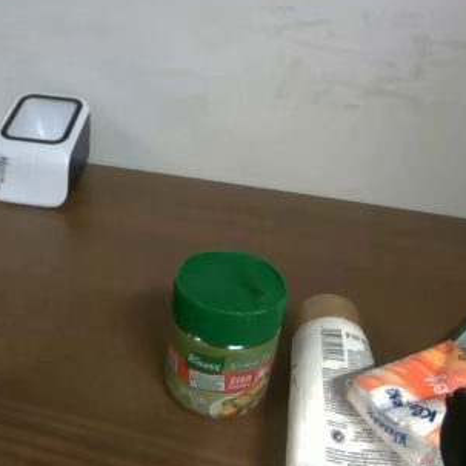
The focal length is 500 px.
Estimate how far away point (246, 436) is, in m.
0.299
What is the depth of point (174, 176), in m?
0.634
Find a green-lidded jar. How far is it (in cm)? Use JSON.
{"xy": [229, 286], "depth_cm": 28.7}
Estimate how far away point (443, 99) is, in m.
0.537
